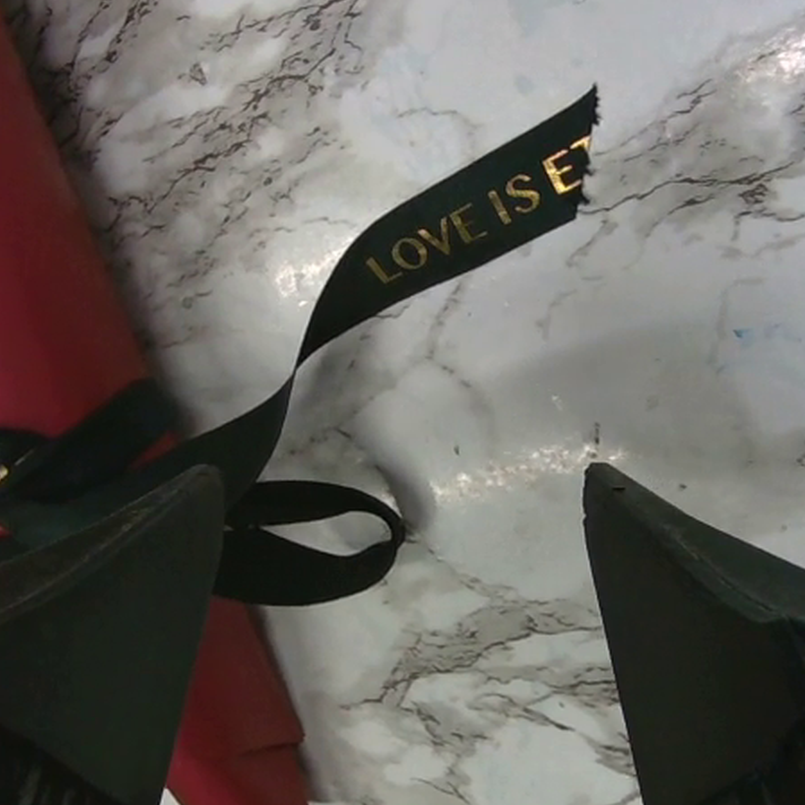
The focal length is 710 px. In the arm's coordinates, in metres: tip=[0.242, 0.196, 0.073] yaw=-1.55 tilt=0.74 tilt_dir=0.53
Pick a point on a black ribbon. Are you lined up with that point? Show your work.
Black ribbon: pixel (36, 486)
Where the gripper would land if lowered vertically: (491, 413)
Offset right in the picture: about -0.101 m
Offset up in the picture: about -0.012 m
Picture right, in the arm's axes = (cos(yaw), sin(yaw)) = (cos(-1.55), sin(-1.55)) = (0.021, -1.000)
Picture up, in the arm's axes = (-sin(yaw), cos(yaw)) = (1.000, 0.021)
Move = offset right * picture right + offset up * picture up = -0.101 * (0.021, -1.000) + (-0.012) * (1.000, 0.021) = (-0.014, 0.101) m
Goal = tip + move = (0.242, 0.196) + (-0.014, 0.101) = (0.228, 0.297) m
Length of the move = sqrt((-0.014)^2 + 0.101^2) = 0.102 m
Lined up (within 0.02 m)? 0.102 >= 0.02, so no
